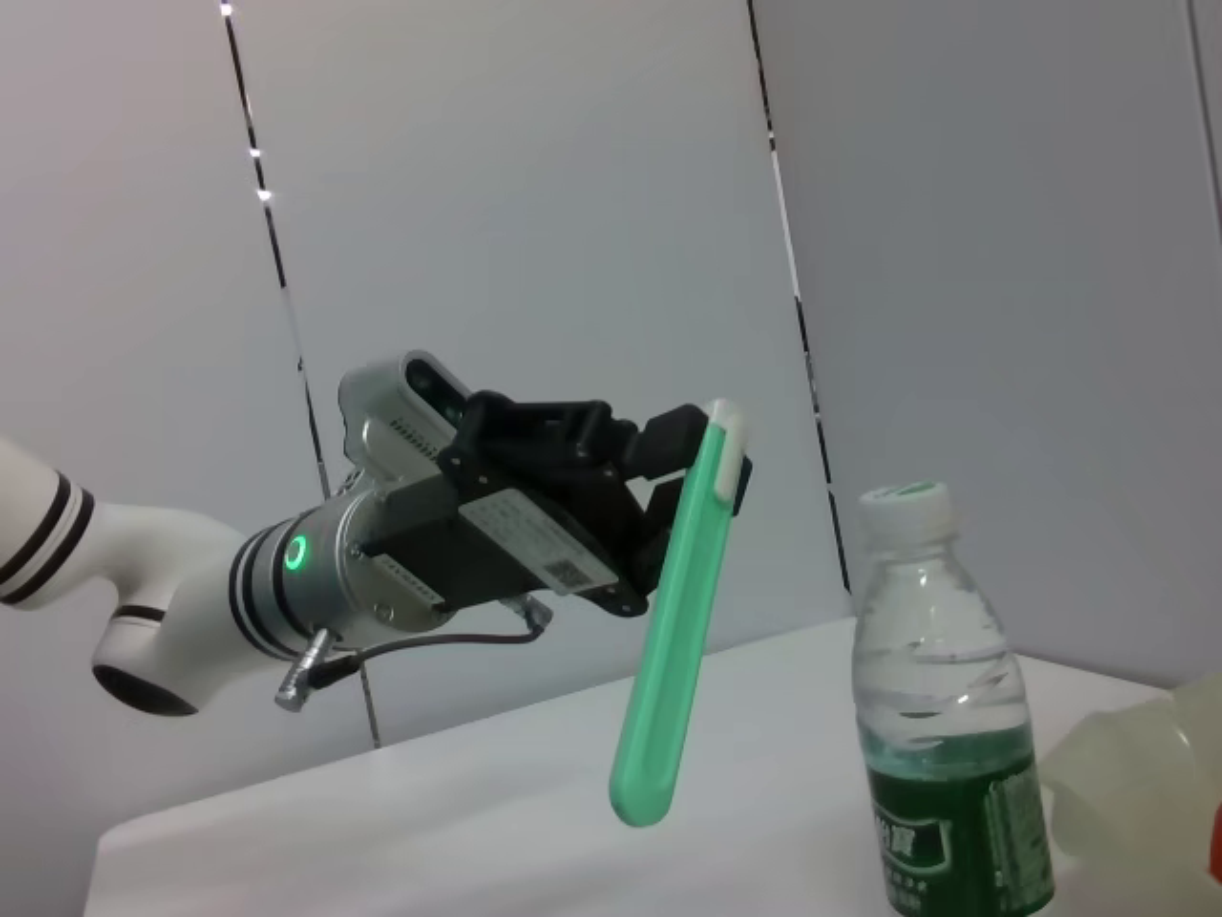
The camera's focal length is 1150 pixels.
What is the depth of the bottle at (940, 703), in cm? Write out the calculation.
True size: about 5.7 cm
Endpoints: (858, 715), (1025, 691)
Apparent size = sqrt((1025 - 858)^2 + (715 - 691)^2) = 169 px
Distance from the camera = focal length * true size / apparent size = 1150 * 5.7 / 169 = 38.8 cm
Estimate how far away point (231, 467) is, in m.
0.830
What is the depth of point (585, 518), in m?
0.403
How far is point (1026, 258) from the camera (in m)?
0.719
